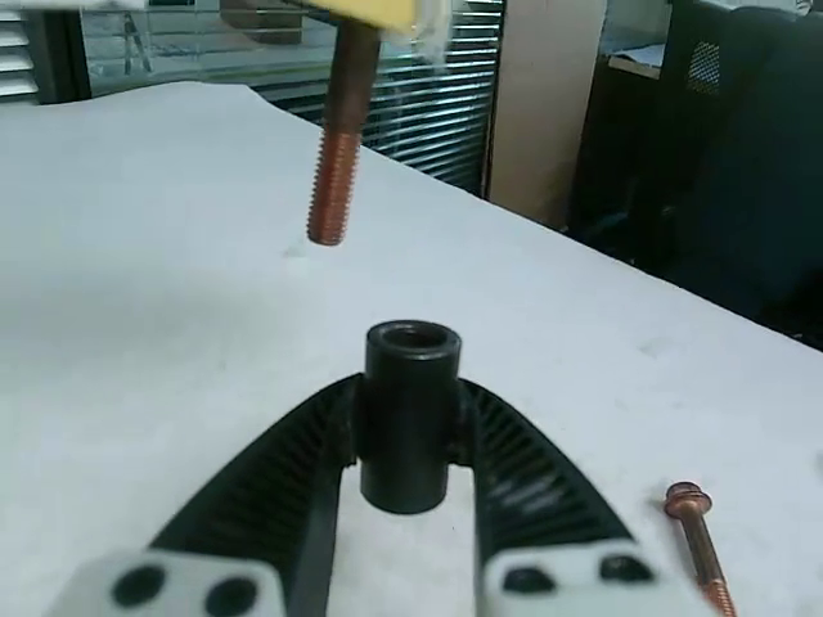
Q: How long does the black sleeve measure from end to end?
A: I make the black sleeve about 0.041 m.
Q: From this photo, how wide is the black sleeve?
A: Approximately 0.022 m.
Q: Can you tell how far the held bolt is from the camera?
A: The depth is 0.122 m.
